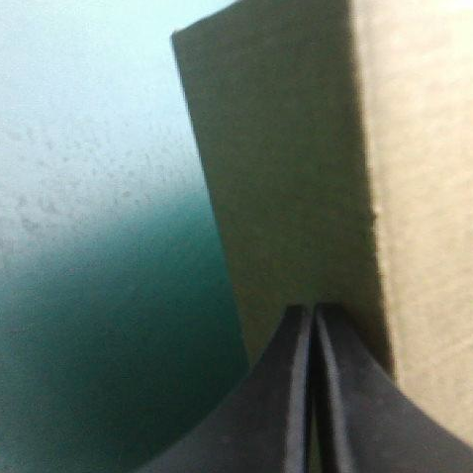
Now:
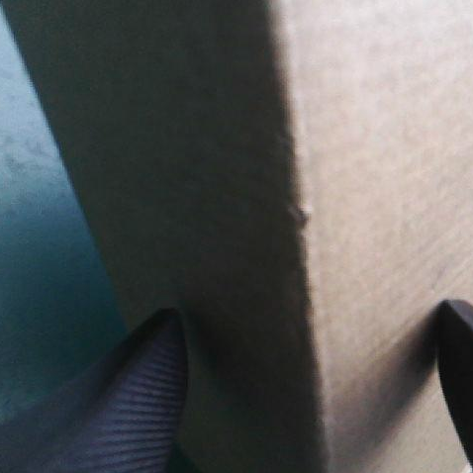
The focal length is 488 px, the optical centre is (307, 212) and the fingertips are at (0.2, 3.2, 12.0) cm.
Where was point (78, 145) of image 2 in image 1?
[223, 189]
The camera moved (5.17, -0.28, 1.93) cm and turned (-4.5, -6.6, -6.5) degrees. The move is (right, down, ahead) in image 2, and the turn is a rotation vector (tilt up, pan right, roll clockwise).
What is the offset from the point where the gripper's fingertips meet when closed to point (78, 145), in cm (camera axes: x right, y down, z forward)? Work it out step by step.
Match in image 1: (223, 189)
Lens distortion: small
Without the rotation = (223, 189) rotated by (4.5, 6.6, 6.5) degrees = (285, 145)
Parallax in x = 285 − 78 = 207 px
Pixels from centre = 285 − 307 = -22 px
Depth = (focal length × move right − pixels from centre × move ahead) / parallax = (488 × 5.17 − (-22) × 1.93) / 207 = (2522.96 − (-42.46)) / 207 = 2565.42 / 207 = 12.4 cm
Right of the camera = (x − centre x) × depth / focal length = (78 − 307) × 12.4 / 488 = -5.8 cm
Down from the camera = (y − centre y) × depth / focal length = (145 − 212) × 12.4 / 488 = -1.7 cm
Offset = (right, down, depth) − fingertips = (-5.8, -1.7, 12.4) − (0.2, 3.2, 12.0) = (-6.0, -4.9, 0.4) cm
Is that point where the fingertips would close? no
